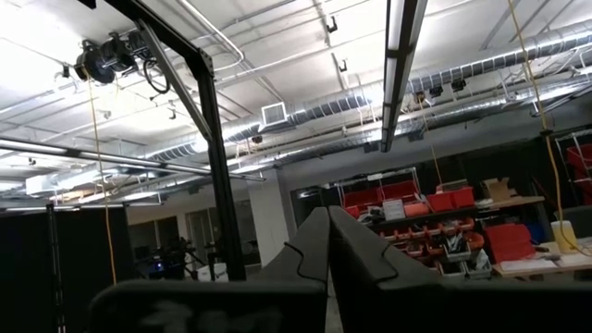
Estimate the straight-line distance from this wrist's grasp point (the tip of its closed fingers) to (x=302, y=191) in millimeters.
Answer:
5197

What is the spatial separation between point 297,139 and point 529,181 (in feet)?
12.49

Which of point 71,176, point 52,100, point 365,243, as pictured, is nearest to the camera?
point 365,243

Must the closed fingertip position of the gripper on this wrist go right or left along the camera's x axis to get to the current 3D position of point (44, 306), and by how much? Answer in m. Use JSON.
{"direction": "left", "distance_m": 1.573}

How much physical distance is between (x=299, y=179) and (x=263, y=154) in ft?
2.61

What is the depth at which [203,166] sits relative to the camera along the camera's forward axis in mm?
5043

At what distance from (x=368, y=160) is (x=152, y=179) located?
368.9cm

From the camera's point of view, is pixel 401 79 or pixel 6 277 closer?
pixel 6 277

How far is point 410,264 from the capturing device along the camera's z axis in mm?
64

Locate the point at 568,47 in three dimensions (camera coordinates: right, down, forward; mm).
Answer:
(3113, -1378, 3398)

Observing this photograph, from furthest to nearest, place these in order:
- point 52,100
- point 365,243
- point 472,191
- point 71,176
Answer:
point 71,176, point 52,100, point 472,191, point 365,243

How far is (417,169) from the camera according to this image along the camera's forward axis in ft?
16.45

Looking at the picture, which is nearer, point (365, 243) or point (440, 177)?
point (365, 243)

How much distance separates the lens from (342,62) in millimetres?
3445

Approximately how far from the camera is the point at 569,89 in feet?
14.35

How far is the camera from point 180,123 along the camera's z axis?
4.13 metres

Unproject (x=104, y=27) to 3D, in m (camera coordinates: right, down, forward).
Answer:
(-1.569, -1.142, 2.402)

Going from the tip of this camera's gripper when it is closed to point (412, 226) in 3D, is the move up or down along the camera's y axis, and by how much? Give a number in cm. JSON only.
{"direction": "down", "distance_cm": 43.6}

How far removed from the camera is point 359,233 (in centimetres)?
8.1

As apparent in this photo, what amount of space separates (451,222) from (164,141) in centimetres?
400.1

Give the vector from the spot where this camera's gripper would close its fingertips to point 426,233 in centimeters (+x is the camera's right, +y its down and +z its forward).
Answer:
(97.9, 48.3, 215.9)

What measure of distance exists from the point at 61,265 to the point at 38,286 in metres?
0.16

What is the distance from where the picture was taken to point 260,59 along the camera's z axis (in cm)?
312.2

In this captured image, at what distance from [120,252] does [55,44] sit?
180.8 centimetres

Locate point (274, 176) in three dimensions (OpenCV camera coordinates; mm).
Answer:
(-413, 153, 5422)

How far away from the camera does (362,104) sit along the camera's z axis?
393.0cm
